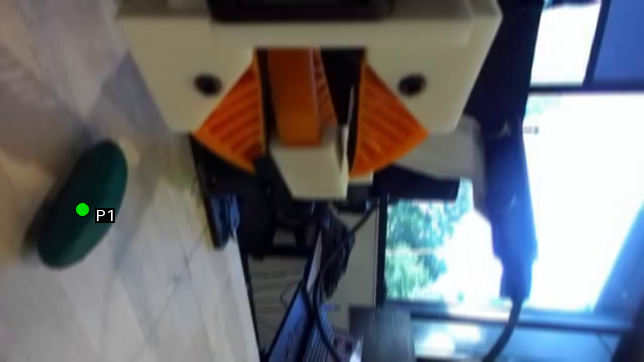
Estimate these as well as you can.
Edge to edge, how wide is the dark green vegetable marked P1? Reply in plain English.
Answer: The dark green vegetable marked P1: about 3.7 centimetres.
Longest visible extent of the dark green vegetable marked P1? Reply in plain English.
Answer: close to 8.2 centimetres
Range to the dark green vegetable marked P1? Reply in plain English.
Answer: About 21.8 centimetres from the camera.
